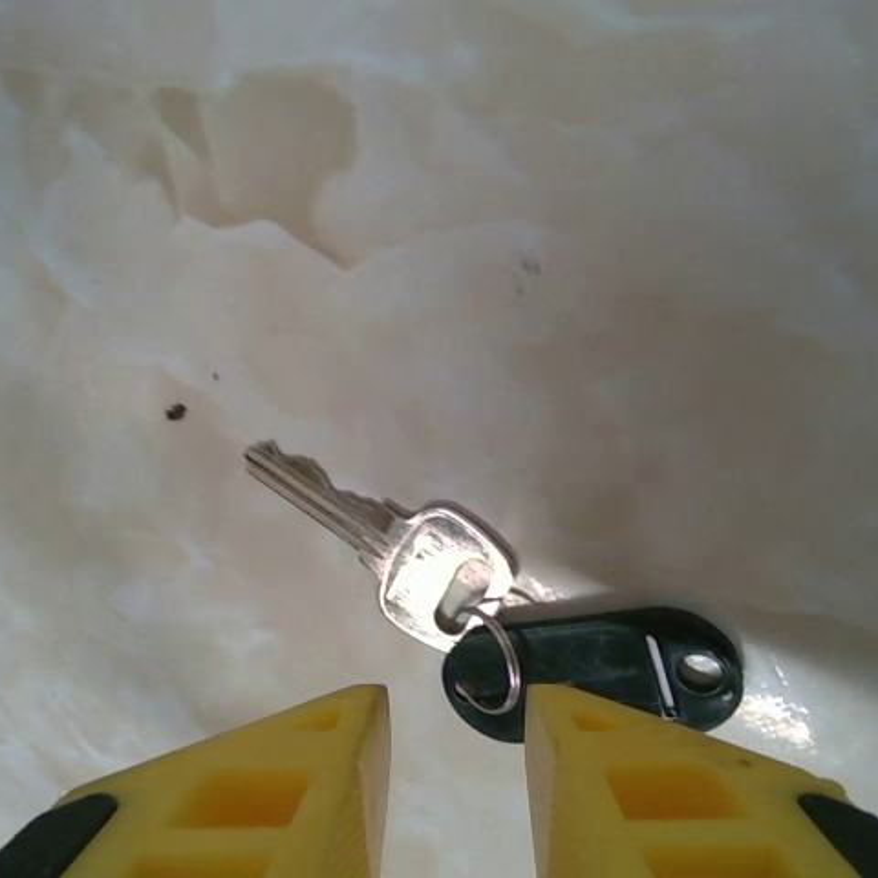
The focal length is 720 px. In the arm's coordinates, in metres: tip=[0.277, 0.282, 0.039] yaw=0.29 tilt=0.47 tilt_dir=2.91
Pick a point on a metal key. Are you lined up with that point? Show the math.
Metal key: pixel (423, 553)
Going straight down, the gripper lands at: (522, 630)
Error right in the picture ≈ -0.019 m
Error up in the picture ≈ 0.010 m
Picture right, in the arm's axes = (cos(yaw), sin(yaw)) = (cos(0.29), sin(0.29)) = (0.958, 0.286)
Picture up, in the arm's axes = (-sin(yaw), cos(yaw)) = (-0.286, 0.958)
Move = error right × picture right + error up × picture up = -0.019 × (0.958, 0.286) + 0.010 × (-0.286, 0.958) = (-0.021, 0.004) m
Goal = tip + move = (0.277, 0.282) + (-0.021, 0.004) = (0.256, 0.286) m
Length of the move = √((-0.021)² + 0.004²) = 0.021 m
Lined up (within 0.02 m)? 0.021 ≥ 0.02, so no
